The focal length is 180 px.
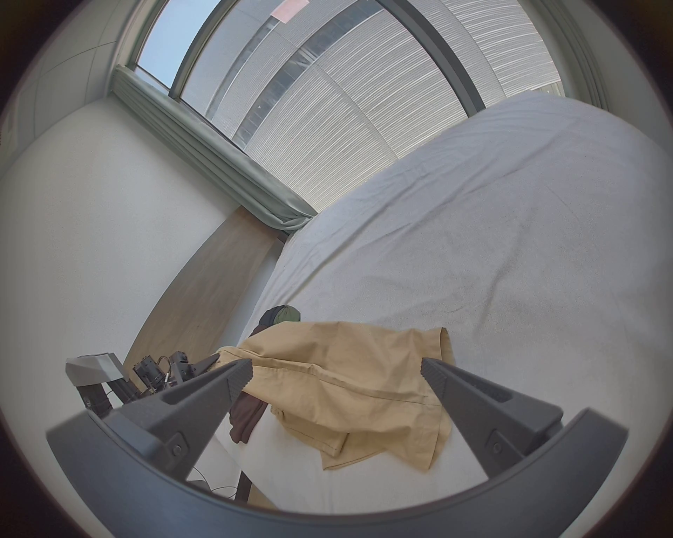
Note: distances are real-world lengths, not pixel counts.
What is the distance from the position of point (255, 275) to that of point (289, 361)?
1042mm

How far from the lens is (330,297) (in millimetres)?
558

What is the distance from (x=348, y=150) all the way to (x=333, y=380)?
1.28 m

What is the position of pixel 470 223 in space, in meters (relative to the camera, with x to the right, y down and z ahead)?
(0.299, -0.100, 0.338)

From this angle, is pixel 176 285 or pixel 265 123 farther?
pixel 265 123

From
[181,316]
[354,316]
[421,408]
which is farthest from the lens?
[181,316]

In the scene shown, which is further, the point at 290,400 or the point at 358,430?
the point at 290,400

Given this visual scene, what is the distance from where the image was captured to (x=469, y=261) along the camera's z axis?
29.6 centimetres

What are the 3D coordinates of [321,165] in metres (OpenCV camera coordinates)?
(-0.105, -0.734, 1.182)

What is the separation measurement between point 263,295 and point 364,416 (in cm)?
95.8

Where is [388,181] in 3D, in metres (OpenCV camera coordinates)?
(0.253, -0.421, 0.807)

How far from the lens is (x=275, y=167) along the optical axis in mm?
1219

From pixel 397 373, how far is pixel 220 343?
0.99 m

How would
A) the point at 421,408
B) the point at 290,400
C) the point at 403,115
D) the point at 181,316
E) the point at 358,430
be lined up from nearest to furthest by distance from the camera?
the point at 421,408 < the point at 358,430 < the point at 290,400 < the point at 181,316 < the point at 403,115

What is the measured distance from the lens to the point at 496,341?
192mm

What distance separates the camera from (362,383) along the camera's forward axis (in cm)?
23.3

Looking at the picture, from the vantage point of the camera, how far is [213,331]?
0.85m

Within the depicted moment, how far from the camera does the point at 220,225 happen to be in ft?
3.77

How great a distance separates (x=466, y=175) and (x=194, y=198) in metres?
1.58

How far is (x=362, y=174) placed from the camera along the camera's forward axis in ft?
3.90

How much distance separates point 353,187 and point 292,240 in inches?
23.75

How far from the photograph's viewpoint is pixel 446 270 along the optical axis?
32.7 centimetres

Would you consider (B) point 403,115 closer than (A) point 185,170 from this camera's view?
Yes
